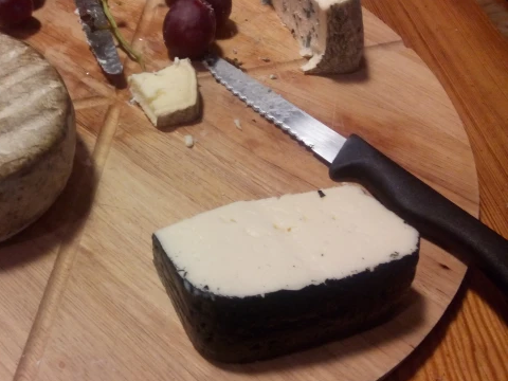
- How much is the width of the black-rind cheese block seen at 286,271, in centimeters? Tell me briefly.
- 6.1 centimeters wide.
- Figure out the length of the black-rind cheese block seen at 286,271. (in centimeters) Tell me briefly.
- 10.1 centimeters.
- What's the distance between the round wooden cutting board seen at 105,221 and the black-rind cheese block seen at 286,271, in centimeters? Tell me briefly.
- I'd say 9.5 centimeters.
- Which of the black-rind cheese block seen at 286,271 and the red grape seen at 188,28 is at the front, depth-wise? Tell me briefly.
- The black-rind cheese block, I think.
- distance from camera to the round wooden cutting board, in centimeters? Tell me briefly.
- Estimated at 44.1 centimeters.
